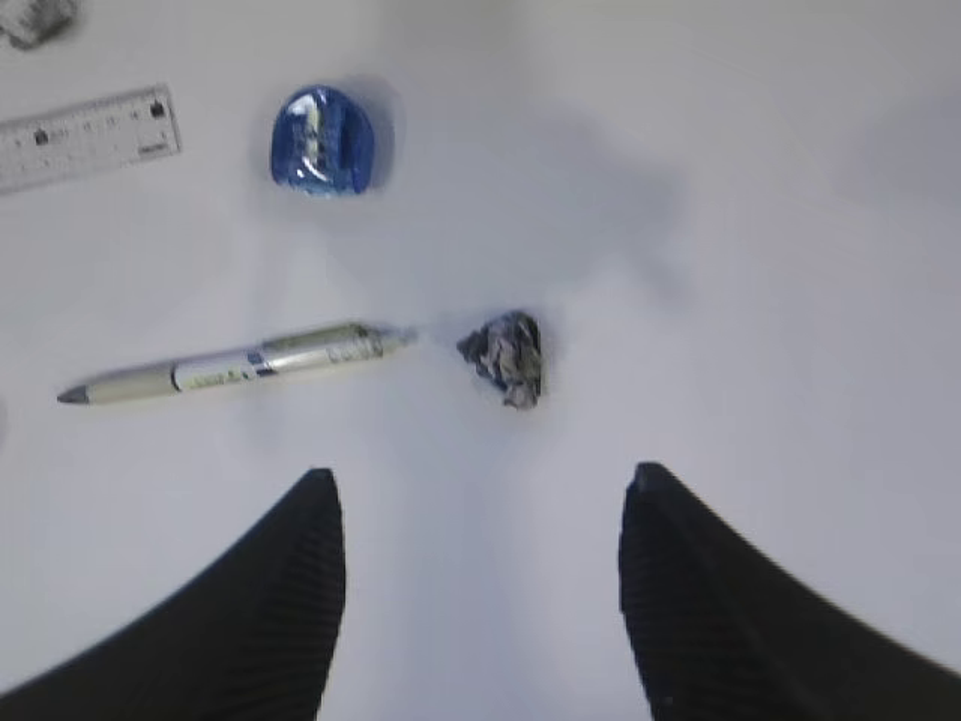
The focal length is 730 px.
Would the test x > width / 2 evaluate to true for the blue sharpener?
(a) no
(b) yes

(a) no

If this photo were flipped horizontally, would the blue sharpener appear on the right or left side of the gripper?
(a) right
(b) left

(a) right

